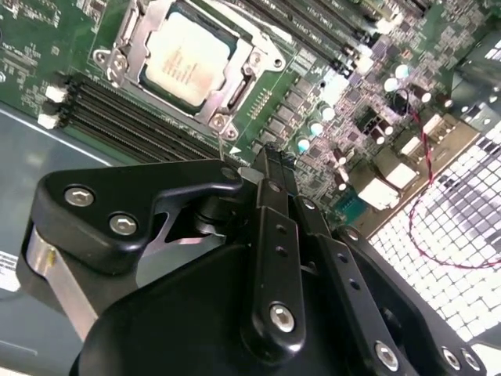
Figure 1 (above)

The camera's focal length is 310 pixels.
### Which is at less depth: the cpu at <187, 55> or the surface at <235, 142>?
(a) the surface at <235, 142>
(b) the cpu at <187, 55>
b

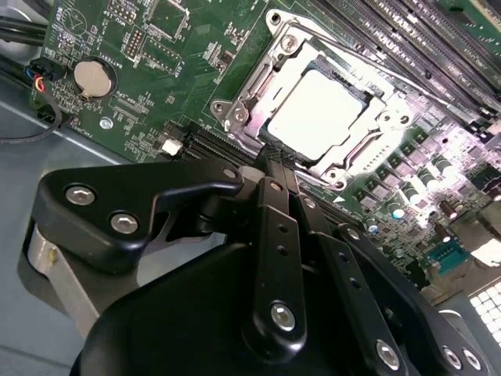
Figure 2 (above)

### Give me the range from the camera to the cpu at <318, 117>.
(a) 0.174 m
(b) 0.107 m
a

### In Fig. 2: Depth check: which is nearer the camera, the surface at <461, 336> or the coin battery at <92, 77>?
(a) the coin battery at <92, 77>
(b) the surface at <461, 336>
b

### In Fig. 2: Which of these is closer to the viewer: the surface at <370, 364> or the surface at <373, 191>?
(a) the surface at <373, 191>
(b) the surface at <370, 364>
b

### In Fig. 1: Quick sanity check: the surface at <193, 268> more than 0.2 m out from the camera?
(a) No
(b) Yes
a

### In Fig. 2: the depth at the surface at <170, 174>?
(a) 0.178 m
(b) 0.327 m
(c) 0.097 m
c

